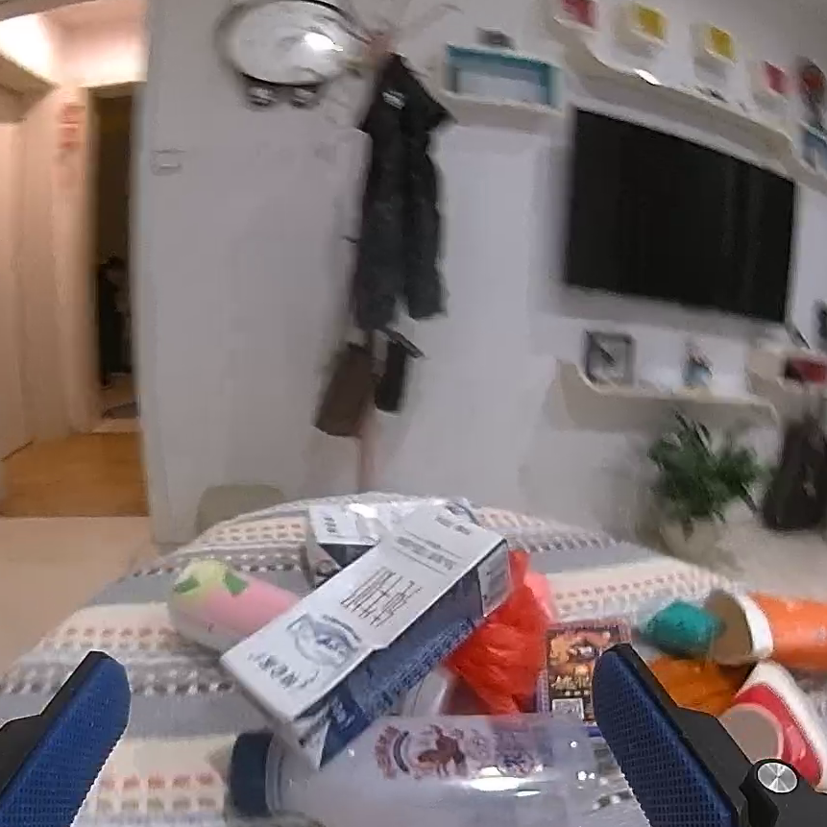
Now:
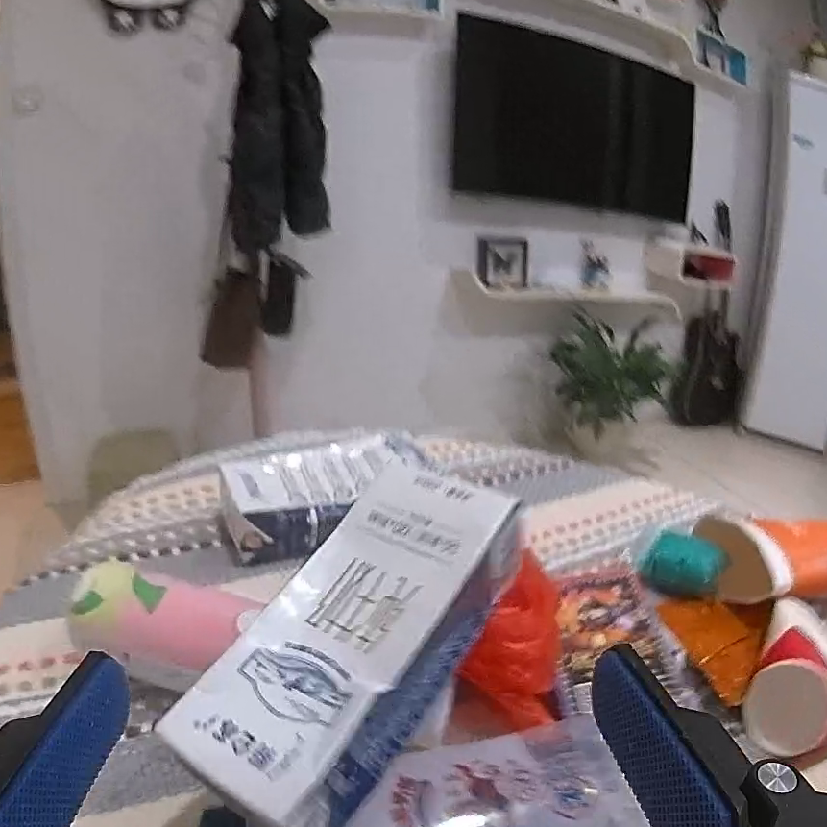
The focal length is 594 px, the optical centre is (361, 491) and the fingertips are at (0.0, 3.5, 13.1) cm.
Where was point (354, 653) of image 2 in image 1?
[368, 626]
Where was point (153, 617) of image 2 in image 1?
[236, 600]
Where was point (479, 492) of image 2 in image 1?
[480, 531]
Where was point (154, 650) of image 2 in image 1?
[233, 627]
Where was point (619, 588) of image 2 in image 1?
[609, 633]
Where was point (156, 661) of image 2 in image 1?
[233, 635]
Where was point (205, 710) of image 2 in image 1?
[258, 648]
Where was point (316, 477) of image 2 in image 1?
[385, 525]
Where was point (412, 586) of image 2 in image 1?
[417, 587]
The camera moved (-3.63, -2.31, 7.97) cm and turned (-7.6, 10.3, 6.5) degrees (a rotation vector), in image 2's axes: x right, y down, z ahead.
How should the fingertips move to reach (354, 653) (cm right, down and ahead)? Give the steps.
Match in image 1: (368, 626)
Lens distortion: small
Corrected for the turn = (368, 626) rotated by (7.6, -10.3, -6.5) degrees = (272, 551)
Parallax in y = 551 - 653 = -102 px
Pixels from centre = 551 - 491 = 60 px
Depth = (focal length * move down - pixels from centre * move ahead) / parallax = (594 * (-2.31) - 60 * 7.97) / (-102) = (-1372.14 - 478.2) / (-102) = -1850.34 / (-102) = 18.1 cm
Right of the camera ~ -0.2 cm
Down from the camera ~ 5.1 cm
From the fingertips = (right, down, depth) - fingertips = (-0.2, 5.1, 18.1) - (0.0, 3.5, 13.1) = (-0.2, 1.6, 5.0) cm
Between the fingers? no
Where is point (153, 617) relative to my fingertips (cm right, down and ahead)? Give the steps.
Match in image 1: (236, 600)
Lens distortion: small
Corrected for the turn = (236, 600) rotated by (7.6, -10.3, -6.5) degrees = (132, 544)
Parallax in y = 544 - 617 = -73 px
Pixels from centre = 544 - 491 = 53 px
Depth = (focal length * move down - pixels from centre * move ahead) / parallax = (594 * (-2.31) - 53 * 7.97) / (-73) = (-1372.14 - 422.41) / (-73) = -1794.55 / (-73) = 24.6 cm
Right of the camera ~ -9.2 cm
Down from the camera ~ 5.5 cm
From the fingertips = (right, down, depth) - fingertips = (-9.2, 5.5, 24.6) - (0.0, 3.5, 13.1) = (-9.2, 2.0, 11.5) cm
Between the fingers? no
